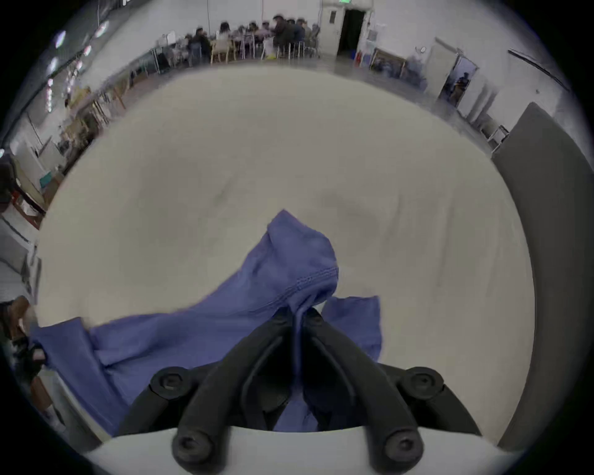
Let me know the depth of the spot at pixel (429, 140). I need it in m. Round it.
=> 0.46 m
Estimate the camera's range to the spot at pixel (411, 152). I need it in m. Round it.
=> 0.44 m
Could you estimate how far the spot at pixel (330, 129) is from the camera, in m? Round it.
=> 0.44 m
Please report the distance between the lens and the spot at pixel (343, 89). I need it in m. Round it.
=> 0.47 m
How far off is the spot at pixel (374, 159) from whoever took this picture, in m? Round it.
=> 0.43 m
